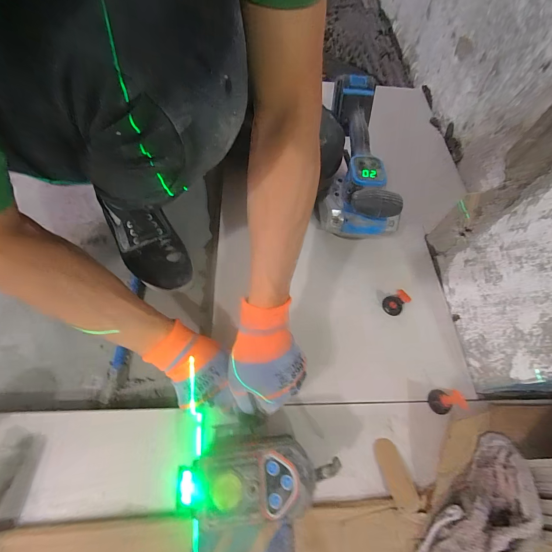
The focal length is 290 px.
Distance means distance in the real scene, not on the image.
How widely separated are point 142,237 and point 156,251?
30 mm

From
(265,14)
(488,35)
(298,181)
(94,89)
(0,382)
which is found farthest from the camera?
(488,35)

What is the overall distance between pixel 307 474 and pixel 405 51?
1072mm

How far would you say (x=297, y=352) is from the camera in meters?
0.34

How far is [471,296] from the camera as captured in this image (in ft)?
1.45

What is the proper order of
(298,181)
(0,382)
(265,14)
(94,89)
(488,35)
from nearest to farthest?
1. (94,89)
2. (265,14)
3. (298,181)
4. (0,382)
5. (488,35)

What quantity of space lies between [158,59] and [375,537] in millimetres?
494

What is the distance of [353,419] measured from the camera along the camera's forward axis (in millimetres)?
399

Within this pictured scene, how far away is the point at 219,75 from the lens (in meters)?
0.18

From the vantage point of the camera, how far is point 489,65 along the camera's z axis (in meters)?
0.55

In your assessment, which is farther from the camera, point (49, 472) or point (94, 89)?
point (49, 472)

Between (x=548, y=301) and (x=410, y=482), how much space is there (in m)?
0.27

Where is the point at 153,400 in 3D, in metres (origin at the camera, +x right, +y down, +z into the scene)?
(-0.176, 0.180, 0.416)

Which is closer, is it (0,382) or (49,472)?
(49,472)

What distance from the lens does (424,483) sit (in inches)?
14.44

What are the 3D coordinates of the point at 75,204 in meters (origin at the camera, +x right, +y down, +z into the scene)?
(-0.383, -0.137, 0.552)

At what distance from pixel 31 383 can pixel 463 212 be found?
69.1 cm

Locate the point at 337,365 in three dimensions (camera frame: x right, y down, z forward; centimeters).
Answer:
(9.3, 13.5, 43.4)

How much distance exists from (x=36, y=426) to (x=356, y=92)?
2.297 feet

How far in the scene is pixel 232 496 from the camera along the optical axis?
0.25 metres

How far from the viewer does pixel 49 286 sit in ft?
0.92

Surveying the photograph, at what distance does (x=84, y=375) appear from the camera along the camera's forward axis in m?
0.42

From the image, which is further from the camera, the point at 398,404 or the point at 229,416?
the point at 398,404
